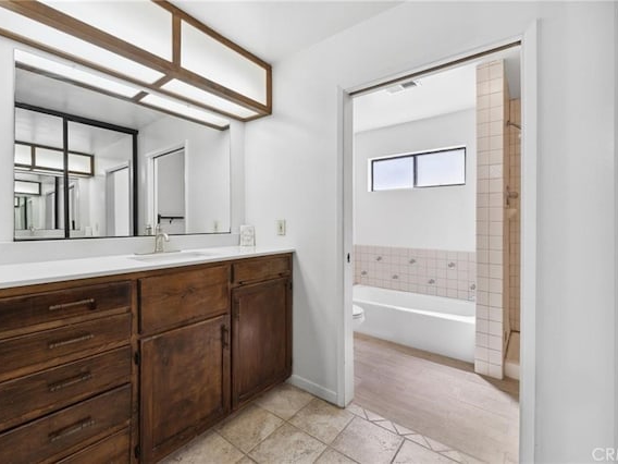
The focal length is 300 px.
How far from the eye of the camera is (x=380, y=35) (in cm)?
177

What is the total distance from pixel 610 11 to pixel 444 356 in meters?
2.43

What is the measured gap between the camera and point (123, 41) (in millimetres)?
1546

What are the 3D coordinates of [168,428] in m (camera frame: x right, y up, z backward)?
(-0.66, -0.93, -1.43)

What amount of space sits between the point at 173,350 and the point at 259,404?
2.54ft

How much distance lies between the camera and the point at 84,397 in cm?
117

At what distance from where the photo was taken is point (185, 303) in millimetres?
1513

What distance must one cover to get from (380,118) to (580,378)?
3.06 metres

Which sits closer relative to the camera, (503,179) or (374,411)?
(374,411)

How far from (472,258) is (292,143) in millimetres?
2400

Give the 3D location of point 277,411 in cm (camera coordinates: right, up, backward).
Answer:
(-19, -109, -186)

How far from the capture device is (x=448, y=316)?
8.92 ft

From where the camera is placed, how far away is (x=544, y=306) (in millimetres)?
1318

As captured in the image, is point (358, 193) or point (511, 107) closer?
point (511, 107)

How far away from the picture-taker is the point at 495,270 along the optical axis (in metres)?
2.35

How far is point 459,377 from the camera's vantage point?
7.52 ft

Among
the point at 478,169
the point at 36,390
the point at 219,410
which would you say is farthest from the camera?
the point at 478,169

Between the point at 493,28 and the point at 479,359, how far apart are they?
2200mm

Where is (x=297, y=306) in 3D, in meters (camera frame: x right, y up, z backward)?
(-0.08, -0.53, -2.16)

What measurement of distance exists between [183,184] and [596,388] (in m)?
2.46

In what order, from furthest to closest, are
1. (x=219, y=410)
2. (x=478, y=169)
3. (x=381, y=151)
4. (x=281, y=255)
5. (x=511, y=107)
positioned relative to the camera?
(x=381, y=151) → (x=511, y=107) → (x=478, y=169) → (x=281, y=255) → (x=219, y=410)

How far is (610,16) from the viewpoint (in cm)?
117
